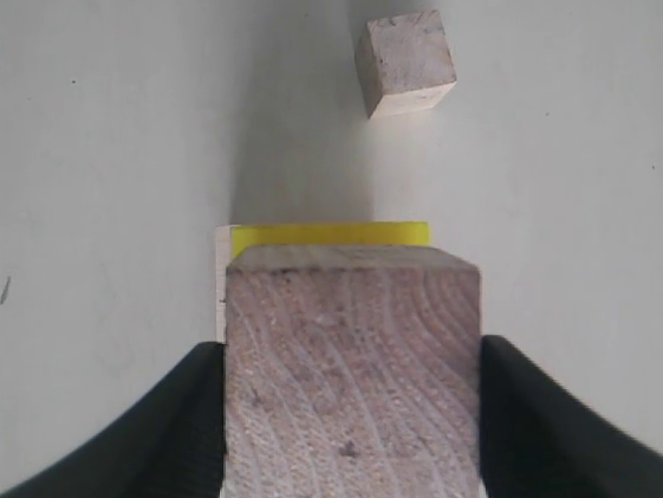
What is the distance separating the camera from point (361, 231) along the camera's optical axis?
17.6 centimetres

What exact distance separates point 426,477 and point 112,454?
0.04 m

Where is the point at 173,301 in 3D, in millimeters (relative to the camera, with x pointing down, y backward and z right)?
(27, -303, -81)

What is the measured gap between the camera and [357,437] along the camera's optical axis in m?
0.10

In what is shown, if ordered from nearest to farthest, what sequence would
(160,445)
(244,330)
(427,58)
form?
1. (160,445)
2. (244,330)
3. (427,58)

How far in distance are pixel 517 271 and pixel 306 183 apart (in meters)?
0.13

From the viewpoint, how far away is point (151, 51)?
0.31 metres

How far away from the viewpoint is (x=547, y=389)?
9.2 cm

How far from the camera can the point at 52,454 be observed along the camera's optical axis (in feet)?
0.95

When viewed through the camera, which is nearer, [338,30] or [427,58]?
[427,58]

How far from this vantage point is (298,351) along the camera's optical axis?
10.3cm

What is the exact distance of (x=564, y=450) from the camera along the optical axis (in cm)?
7.7

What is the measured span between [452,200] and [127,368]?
19.2 cm

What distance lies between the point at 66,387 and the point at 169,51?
180 mm

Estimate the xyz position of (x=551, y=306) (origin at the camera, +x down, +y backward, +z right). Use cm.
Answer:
(3.2, -32.6, 12.3)

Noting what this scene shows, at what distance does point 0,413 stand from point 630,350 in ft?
1.08

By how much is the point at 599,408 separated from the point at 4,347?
1.020ft

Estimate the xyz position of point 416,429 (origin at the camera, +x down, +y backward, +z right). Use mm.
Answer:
(25, -84, 12)

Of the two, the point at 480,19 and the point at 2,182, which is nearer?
the point at 2,182

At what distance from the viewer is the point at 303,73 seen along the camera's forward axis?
12.66 inches

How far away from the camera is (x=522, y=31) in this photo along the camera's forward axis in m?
0.34

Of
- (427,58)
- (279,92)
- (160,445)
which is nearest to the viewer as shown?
(160,445)

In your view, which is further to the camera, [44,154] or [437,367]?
[44,154]
